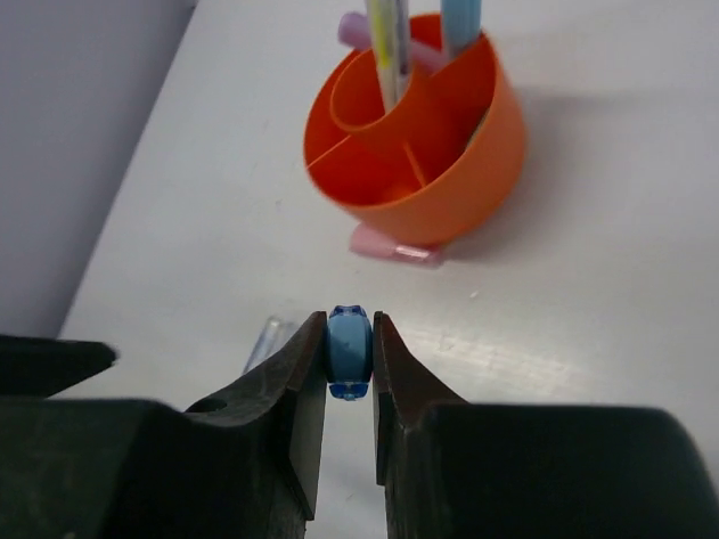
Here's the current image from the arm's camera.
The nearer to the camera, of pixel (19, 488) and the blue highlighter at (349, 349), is pixel (19, 488).
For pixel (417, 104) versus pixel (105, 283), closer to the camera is pixel (417, 104).
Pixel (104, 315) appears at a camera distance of 61 centimeters.
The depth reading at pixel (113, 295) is 61 centimeters.
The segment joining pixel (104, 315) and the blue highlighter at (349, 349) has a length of 61 centimeters.
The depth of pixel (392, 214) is 28 centimeters.
